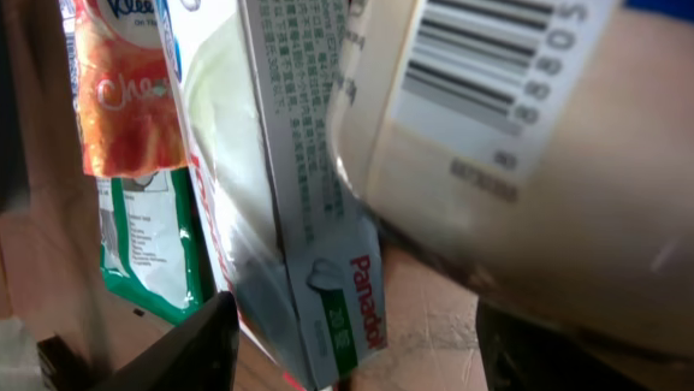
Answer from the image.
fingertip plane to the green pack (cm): 11
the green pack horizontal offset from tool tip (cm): left: 11
